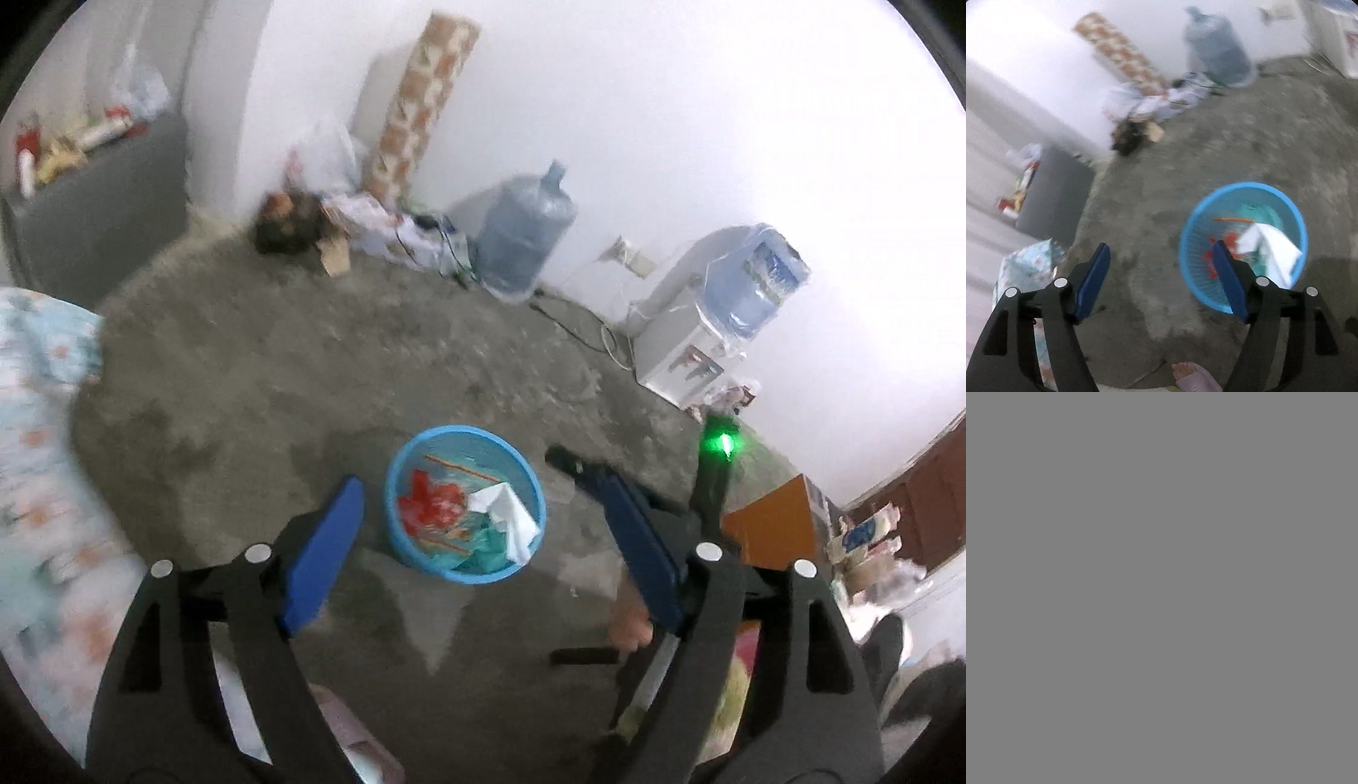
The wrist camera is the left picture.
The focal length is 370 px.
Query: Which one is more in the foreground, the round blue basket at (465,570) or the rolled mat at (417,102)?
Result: round blue basket
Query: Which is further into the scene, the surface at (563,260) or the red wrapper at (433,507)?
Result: surface at (563,260)
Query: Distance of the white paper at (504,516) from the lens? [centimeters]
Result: 53.3
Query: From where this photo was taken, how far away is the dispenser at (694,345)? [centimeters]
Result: 114.1
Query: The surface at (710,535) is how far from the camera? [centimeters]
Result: 19.5
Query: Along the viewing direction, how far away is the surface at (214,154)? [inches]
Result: 29.2
